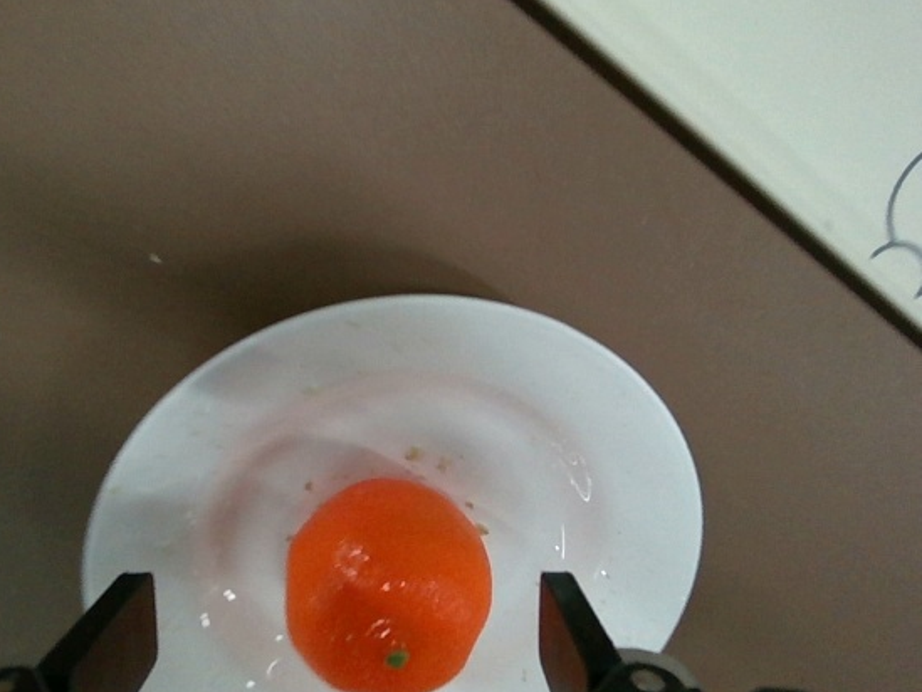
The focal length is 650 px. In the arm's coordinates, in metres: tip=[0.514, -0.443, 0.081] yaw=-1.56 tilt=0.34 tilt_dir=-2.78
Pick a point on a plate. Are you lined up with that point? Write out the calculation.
Plate: pixel (185, 417)
Going straight down, the gripper lands at: (334, 428)
Error right in the image ≈ -0.048 m
Error up in the image ≈ 0.017 m
Image right, in the arm's axes = (cos(yaw), sin(yaw)) = (cos(-1.56), sin(-1.56)) = (0.011, -1.000)
Image up, in the arm's axes = (-sin(yaw), cos(yaw)) = (1.000, 0.011)
Move = error right × image right + error up × image up = -0.048 × (0.011, -1.000) + 0.017 × (1.000, 0.011) = (0.016, 0.048) m
Goal = tip + move = (0.514, -0.443) + (0.016, 0.048) = (0.530, -0.395) m
Distance to move = √(0.016² + 0.048²) = 0.051 m
Lined up (within 0.02 m)? 0.051 ≥ 0.02, so no
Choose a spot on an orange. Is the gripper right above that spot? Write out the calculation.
Orange: pixel (388, 587)
Going straight down, the gripper lands at: (334, 428)
Error right in the image ≈ 0.013 m
Error up in the image ≈ -0.023 m
Image right, in the arm's axes = (cos(yaw), sin(yaw)) = (cos(-1.56), sin(-1.56)) = (0.011, -1.000)
Image up, in the arm's axes = (-sin(yaw), cos(yaw)) = (1.000, 0.011)
Move = error right × image right + error up × image up = 0.013 × (0.011, -1.000) + (-0.023) × (1.000, 0.011) = (-0.023, -0.013) m
Goal = tip + move = (0.514, -0.443) + (-0.023, -0.013) = (0.491, -0.456) m
Distance to move = √((-0.023)² + (-0.013)²) = 0.026 m
Lined up (within 0.02 m)? 0.026 ≥ 0.02, so no
